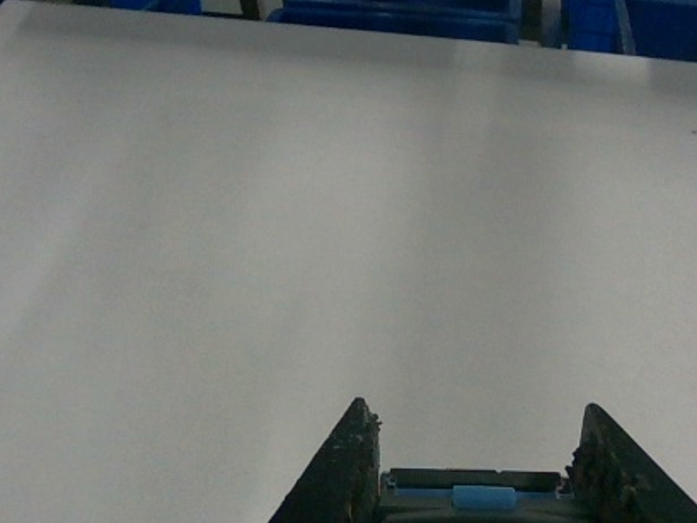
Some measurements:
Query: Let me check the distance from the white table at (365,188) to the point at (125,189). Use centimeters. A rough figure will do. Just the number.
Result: 14
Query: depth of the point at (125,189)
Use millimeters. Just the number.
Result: 399
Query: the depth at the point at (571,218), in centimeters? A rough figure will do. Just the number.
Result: 36
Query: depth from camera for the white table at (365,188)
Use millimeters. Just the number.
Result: 386
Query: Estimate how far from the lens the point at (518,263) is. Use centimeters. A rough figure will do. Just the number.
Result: 35
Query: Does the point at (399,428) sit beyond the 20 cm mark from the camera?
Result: Yes
